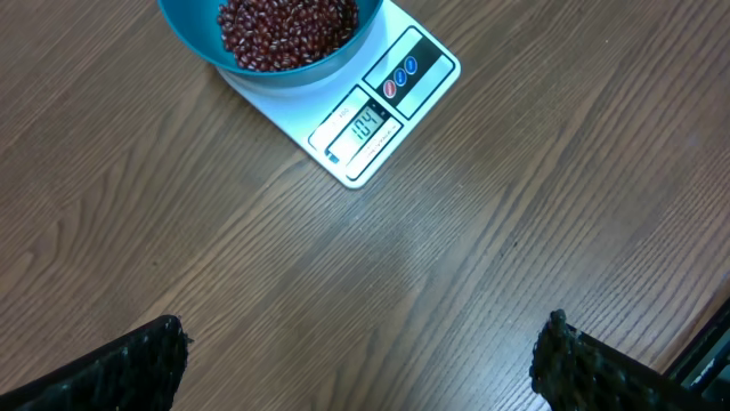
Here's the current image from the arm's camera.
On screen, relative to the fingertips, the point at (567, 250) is higher.
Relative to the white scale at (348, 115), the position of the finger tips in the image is lower.
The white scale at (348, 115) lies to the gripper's left.
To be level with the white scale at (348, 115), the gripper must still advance 254 mm.
